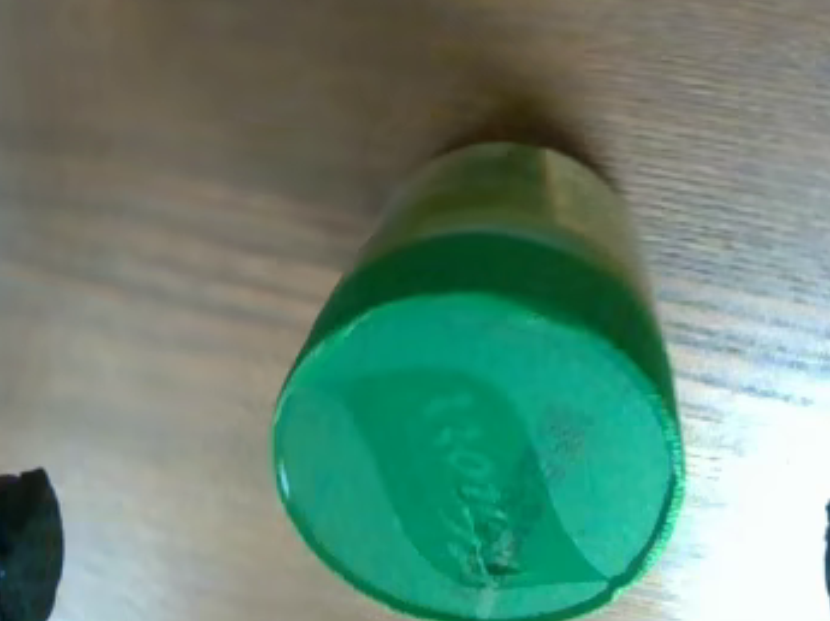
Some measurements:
my fingertips and the green-lidded jar: how far apart? about 1.0 in
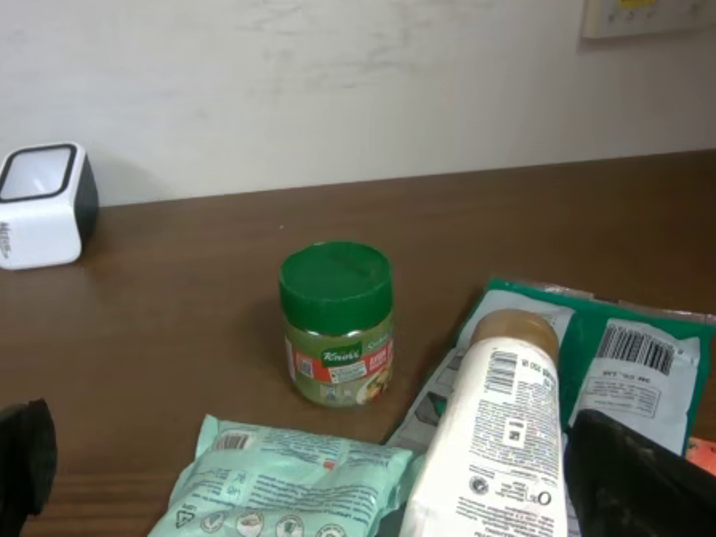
my fingertips and the barcode at (630, 345): how far apart? about 11.1 in
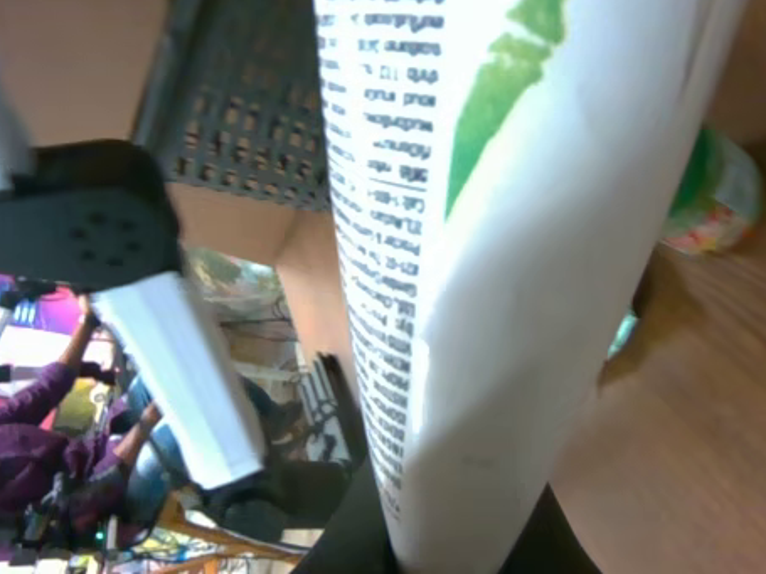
my fingertips and the green-lidded jar: how far apart? about 9.7 in
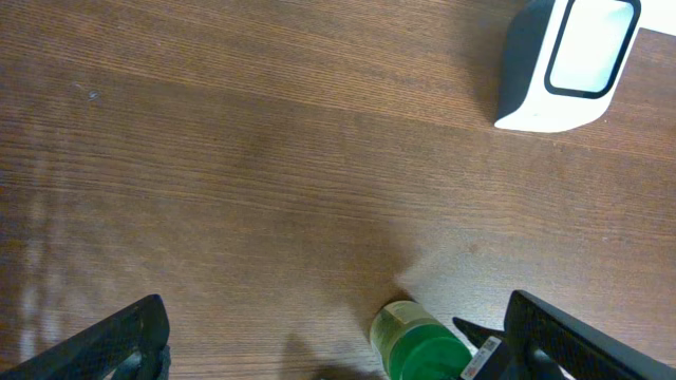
my fingertips and the green-lidded jar: how far apart? about 8.2 in
